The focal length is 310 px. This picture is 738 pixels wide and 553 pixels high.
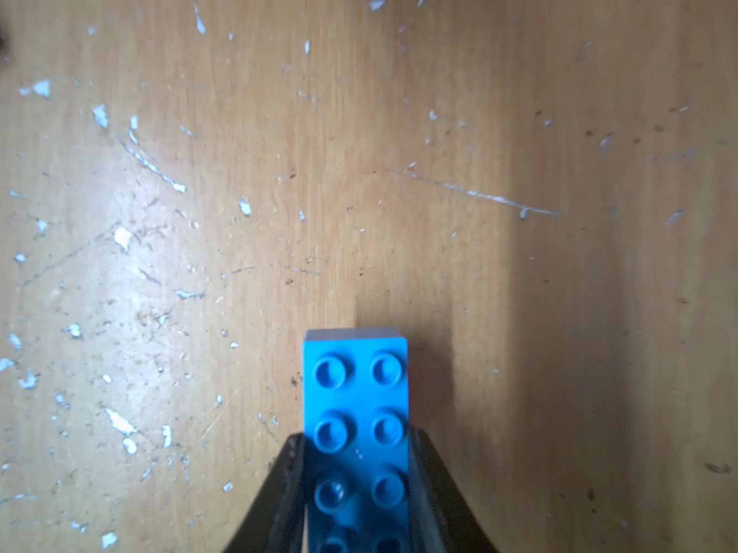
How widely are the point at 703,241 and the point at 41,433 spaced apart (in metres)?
0.32

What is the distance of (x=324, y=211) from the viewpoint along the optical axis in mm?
138

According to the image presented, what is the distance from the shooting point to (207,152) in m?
0.13

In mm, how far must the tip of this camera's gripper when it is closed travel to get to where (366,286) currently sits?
65

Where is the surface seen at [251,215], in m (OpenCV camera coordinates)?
(-0.052, -0.025, 0.133)

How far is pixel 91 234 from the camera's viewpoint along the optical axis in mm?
123

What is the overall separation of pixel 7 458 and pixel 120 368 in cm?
5.5

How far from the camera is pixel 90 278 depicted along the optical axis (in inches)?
4.84

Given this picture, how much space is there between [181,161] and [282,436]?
4.77 inches

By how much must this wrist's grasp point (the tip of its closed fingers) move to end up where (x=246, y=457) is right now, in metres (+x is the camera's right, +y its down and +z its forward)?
(-0.047, 0.024, 0.037)

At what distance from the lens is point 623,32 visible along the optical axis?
0.16 meters

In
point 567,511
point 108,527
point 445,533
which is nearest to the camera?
point 445,533

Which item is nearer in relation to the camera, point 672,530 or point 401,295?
point 401,295

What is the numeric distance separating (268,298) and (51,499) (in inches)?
4.65

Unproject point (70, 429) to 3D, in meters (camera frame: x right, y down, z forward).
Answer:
(-0.126, 0.060, 0.121)

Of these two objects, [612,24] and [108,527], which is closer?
[108,527]

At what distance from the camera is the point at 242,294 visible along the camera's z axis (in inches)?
5.21

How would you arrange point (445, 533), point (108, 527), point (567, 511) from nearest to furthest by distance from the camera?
point (445, 533) < point (108, 527) < point (567, 511)

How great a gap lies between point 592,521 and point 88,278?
25.2cm

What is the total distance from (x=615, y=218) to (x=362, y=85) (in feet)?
0.45

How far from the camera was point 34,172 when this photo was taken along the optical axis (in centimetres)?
12.0

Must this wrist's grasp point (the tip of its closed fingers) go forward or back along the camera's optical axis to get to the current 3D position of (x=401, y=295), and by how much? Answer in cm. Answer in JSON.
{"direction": "forward", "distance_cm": 4.8}

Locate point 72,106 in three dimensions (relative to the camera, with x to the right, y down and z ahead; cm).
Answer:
(-12.7, -6.8, 12.2)

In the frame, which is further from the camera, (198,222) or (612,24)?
(612,24)

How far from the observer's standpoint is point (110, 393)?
0.12 meters

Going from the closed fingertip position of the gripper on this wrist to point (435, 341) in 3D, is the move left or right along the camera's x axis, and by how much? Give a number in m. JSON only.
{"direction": "right", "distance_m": 0.037}

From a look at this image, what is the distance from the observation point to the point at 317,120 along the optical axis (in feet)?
0.45
